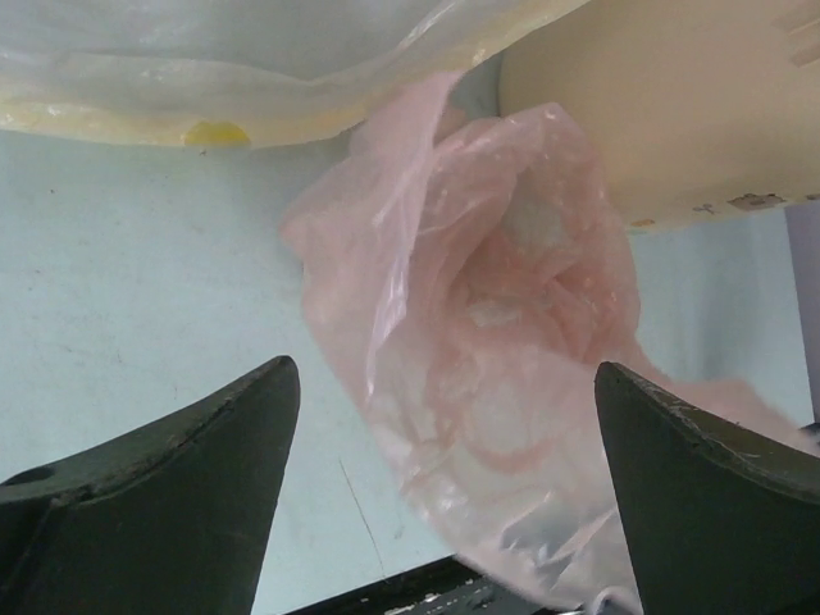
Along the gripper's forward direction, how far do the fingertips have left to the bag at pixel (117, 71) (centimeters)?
17.4 cm

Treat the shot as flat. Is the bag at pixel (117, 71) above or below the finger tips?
above

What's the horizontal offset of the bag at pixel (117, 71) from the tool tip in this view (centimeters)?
15.8 cm left

